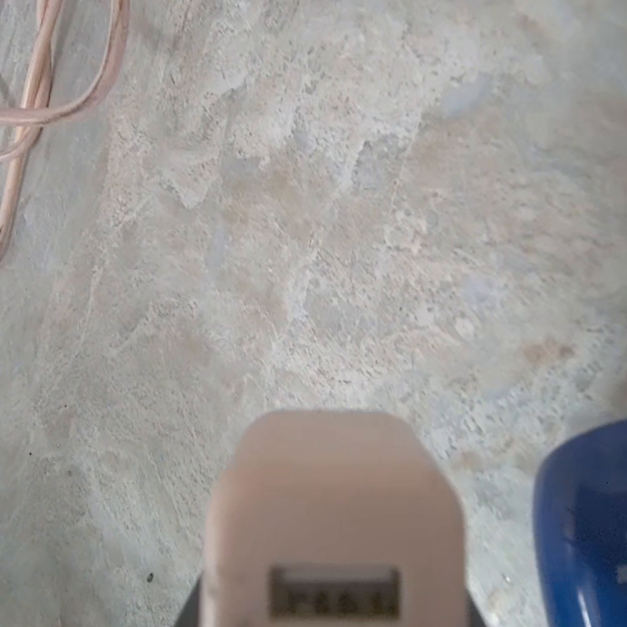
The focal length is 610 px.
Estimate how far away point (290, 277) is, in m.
0.21
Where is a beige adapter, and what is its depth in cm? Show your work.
Pixel: (334, 625)
Edge pixels: (202, 578), (464, 578)
Size in pixels = 464 − 202 = 262 px
True size ≈ 2.8 cm
Distance from the camera = focal length × true size / size in pixels = 610 × 2.8 / 262 = 6.5 cm
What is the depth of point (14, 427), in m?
0.37
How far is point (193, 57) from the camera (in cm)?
26.2
